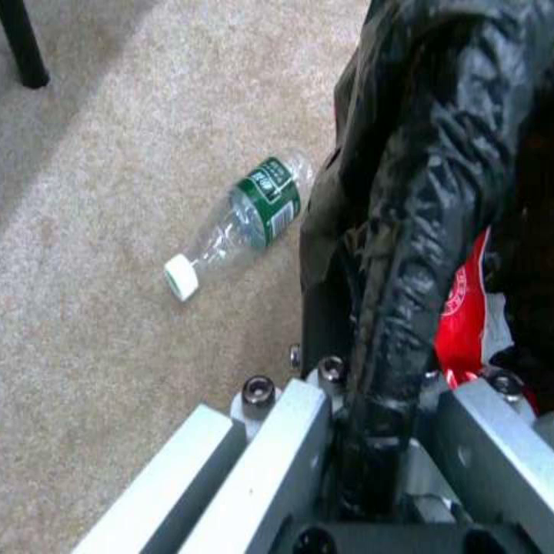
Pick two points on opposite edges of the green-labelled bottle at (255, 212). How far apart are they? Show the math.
True size ≈ 23.0 cm
Edges: (179, 301), (304, 155)
Size in pixels = √((304 − 179)² + (301 − 155)²) = 192 px
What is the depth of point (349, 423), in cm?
8.6
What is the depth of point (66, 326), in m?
0.345
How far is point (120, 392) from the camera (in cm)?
34.0
